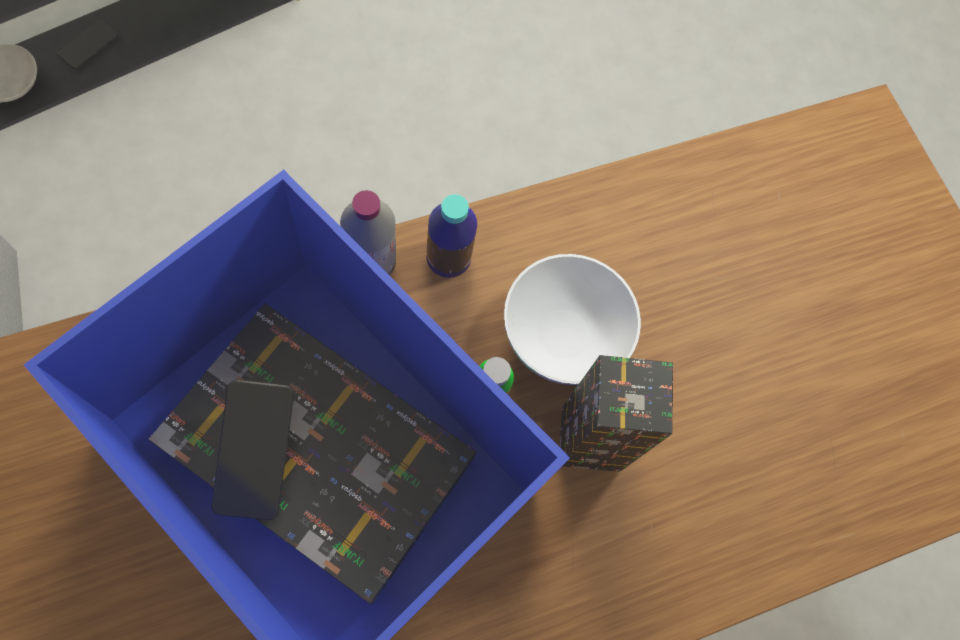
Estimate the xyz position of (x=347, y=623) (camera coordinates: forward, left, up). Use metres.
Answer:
(0.924, 0.143, -0.327)

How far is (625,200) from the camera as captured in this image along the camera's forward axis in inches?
44.58

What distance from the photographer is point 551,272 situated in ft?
3.437

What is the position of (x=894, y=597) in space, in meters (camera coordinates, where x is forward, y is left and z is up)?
(1.851, -0.893, -0.598)

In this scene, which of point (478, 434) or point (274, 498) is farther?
point (478, 434)

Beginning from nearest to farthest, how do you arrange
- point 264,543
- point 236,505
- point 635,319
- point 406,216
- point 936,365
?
1. point 236,505
2. point 264,543
3. point 635,319
4. point 936,365
5. point 406,216

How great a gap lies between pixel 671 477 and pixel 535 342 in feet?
0.743

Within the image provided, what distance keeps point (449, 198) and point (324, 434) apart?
0.963 ft

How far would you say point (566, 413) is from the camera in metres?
0.990

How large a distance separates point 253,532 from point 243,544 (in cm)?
1.6

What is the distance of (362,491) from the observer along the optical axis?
3.011ft

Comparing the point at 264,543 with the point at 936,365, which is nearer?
the point at 264,543

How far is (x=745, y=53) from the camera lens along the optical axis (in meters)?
2.308

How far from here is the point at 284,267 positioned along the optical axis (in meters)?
1.017

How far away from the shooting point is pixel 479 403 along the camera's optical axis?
86.8cm

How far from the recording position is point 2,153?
202.4 centimetres

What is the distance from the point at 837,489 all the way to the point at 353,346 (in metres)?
0.602
